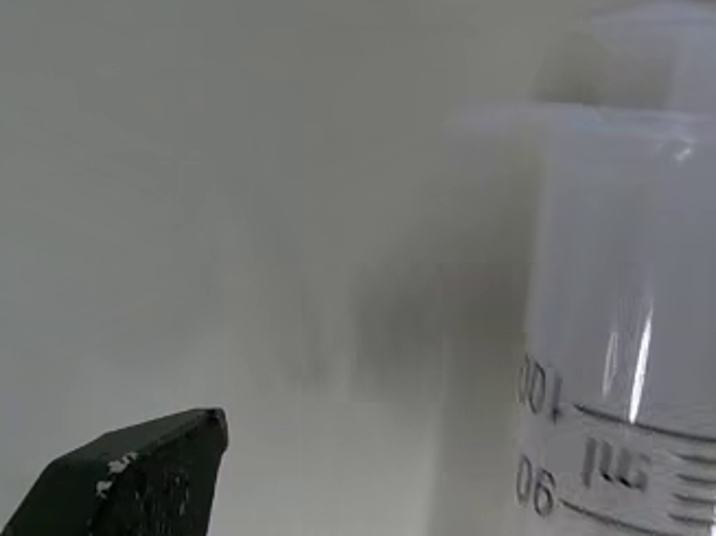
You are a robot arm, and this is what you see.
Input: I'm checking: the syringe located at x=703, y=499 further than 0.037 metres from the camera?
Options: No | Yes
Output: Yes
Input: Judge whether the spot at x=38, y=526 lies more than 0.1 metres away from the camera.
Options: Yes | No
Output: No
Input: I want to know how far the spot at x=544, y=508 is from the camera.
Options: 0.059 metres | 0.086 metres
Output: 0.086 metres
